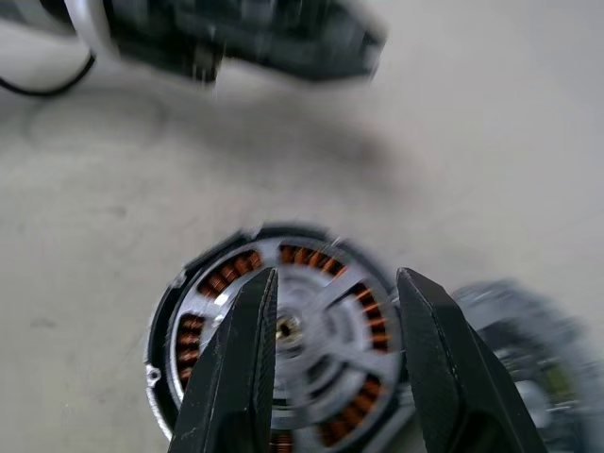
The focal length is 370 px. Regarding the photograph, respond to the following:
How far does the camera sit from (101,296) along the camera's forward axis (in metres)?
0.156

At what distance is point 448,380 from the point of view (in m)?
0.066

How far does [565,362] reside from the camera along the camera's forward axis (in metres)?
0.144

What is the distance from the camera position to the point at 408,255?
18.1 cm

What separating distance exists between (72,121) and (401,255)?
208 mm

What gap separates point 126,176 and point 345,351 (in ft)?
0.484

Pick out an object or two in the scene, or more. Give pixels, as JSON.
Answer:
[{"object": "motor housing", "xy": [281, 331]}]

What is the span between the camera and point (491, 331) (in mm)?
149

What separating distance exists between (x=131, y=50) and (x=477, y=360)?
0.527ft

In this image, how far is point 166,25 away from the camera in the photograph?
14.2 centimetres

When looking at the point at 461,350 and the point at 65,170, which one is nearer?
the point at 461,350

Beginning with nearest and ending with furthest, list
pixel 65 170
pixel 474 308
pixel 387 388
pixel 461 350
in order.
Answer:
pixel 461 350, pixel 387 388, pixel 474 308, pixel 65 170

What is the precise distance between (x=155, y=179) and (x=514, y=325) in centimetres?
18.5

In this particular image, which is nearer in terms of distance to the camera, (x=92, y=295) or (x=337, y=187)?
(x=92, y=295)

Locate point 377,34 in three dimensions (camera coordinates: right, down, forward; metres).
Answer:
(0.033, -0.077, 0.149)

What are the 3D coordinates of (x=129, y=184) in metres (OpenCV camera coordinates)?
(-0.089, -0.022, 0.198)

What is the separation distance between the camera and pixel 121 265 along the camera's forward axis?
167 mm

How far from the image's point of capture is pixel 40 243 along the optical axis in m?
0.171
